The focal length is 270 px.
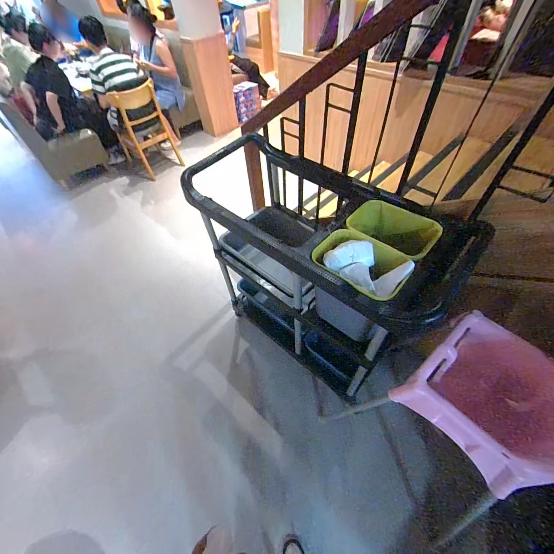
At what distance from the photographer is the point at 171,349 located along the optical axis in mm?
1836

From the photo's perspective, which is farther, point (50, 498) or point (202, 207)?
point (50, 498)

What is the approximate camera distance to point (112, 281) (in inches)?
94.37

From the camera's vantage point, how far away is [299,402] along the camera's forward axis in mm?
1406

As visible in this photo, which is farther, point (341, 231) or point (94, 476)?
point (94, 476)

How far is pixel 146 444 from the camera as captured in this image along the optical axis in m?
1.505

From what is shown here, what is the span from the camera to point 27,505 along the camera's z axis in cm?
131.8

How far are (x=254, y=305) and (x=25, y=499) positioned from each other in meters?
1.483

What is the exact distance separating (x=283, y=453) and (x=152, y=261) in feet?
6.163

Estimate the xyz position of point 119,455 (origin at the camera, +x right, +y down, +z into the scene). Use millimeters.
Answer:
(-870, 987, 1483)

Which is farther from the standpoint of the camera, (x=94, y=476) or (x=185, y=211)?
(x=185, y=211)

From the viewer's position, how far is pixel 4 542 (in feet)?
3.976

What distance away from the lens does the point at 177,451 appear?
4.726 feet

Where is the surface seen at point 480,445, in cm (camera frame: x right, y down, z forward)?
(48.8, 40.4, 64.3)

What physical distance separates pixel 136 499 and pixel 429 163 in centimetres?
237.8

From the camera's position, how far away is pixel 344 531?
44.75 inches

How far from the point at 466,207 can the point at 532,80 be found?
2.599ft

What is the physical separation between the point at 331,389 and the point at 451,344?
706mm

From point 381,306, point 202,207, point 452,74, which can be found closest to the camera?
point 381,306

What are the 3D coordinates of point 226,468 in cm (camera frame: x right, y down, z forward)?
(-25.9, 98.1, 137.2)

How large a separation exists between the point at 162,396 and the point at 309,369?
37.83 inches

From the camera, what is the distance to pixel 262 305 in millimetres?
1535

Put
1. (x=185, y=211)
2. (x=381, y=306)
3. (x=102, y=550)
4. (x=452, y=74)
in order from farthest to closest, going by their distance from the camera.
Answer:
(x=185, y=211), (x=452, y=74), (x=102, y=550), (x=381, y=306)
